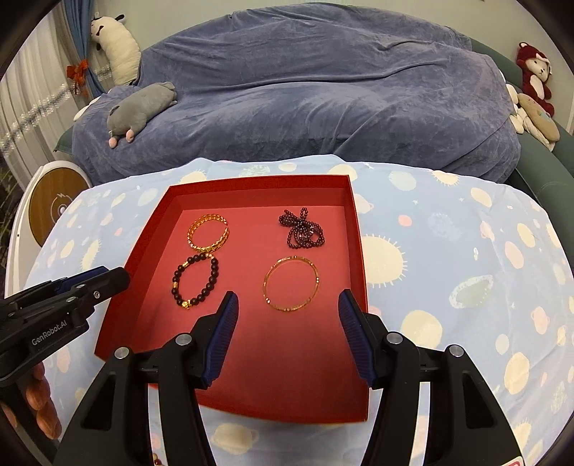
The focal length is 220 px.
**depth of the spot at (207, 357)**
70mm

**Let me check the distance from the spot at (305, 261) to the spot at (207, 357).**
172mm

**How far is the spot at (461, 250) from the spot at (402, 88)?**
908mm

